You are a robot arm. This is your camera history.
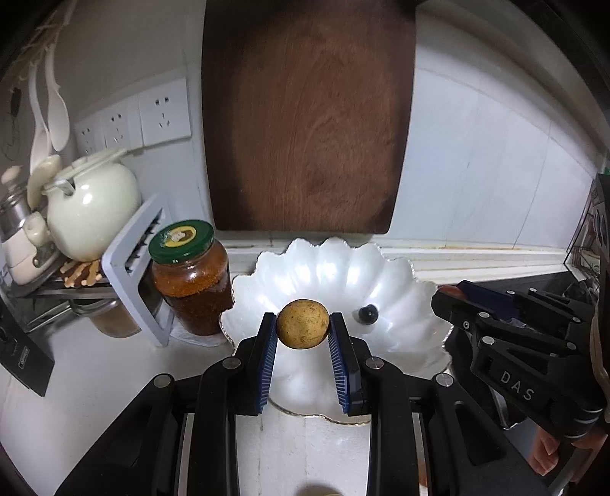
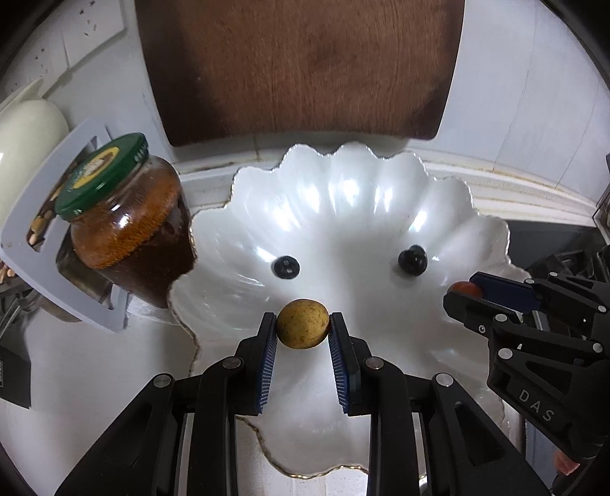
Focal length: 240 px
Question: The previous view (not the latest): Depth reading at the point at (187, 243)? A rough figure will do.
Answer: 23 centimeters.

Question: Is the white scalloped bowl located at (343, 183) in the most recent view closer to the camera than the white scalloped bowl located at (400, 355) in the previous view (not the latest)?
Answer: Yes.

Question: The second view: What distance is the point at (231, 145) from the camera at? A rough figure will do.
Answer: 23 centimeters.

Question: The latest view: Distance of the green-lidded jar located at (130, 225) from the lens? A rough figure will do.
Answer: 12 centimeters.

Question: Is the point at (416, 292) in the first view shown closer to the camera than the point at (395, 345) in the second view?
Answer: No.

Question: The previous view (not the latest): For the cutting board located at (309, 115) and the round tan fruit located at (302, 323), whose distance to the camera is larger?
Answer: The cutting board.

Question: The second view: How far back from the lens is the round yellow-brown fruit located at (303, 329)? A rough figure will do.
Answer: 10 centimeters.

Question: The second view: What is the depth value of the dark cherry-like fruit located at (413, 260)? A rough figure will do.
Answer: 19 centimeters.

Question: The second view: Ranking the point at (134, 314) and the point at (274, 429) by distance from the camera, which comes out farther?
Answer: The point at (134, 314).

